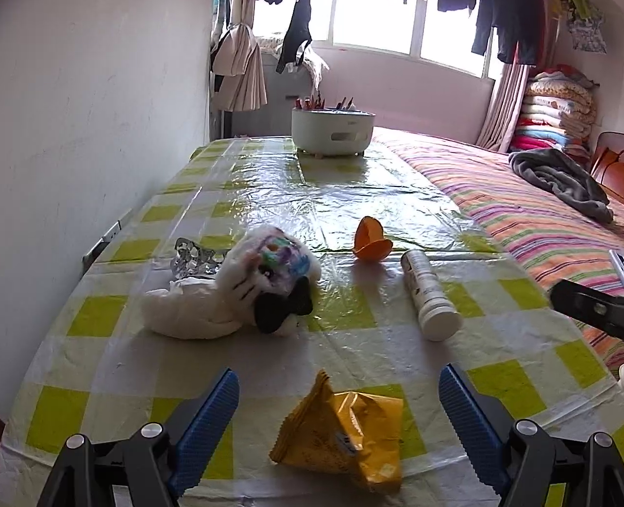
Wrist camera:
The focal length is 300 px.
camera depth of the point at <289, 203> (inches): 18
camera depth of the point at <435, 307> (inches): 8
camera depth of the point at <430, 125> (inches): 99
